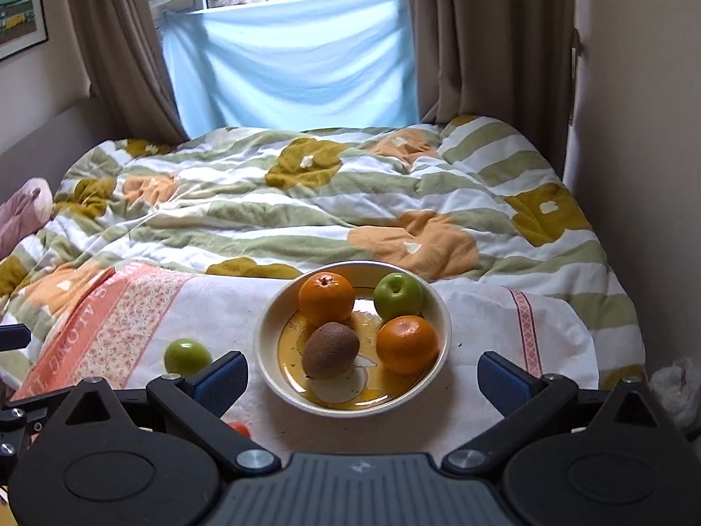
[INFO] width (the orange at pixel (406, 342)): 57 mm.
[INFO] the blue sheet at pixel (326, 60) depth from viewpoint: 1339 mm.
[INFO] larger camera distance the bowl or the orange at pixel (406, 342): The bowl.
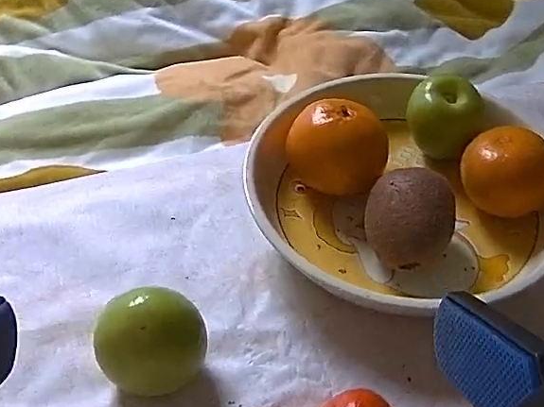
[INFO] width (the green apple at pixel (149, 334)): 53 mm.
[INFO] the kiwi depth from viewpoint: 363 mm.
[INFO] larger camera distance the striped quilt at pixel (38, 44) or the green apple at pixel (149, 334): The striped quilt.
